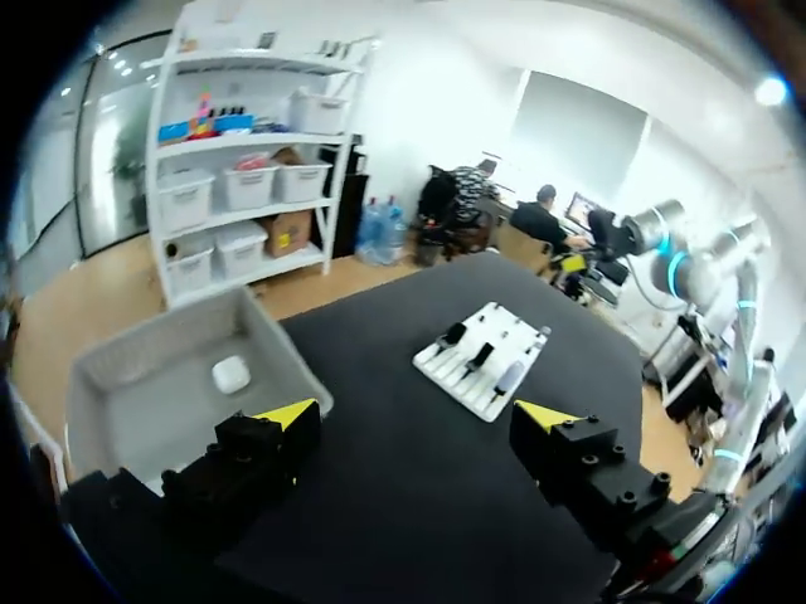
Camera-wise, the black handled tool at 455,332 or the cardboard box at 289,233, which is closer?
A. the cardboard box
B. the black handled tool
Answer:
B. the black handled tool
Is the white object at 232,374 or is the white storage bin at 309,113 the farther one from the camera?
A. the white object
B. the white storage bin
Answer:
B. the white storage bin
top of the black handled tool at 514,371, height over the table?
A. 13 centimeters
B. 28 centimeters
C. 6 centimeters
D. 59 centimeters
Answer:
C. 6 centimeters
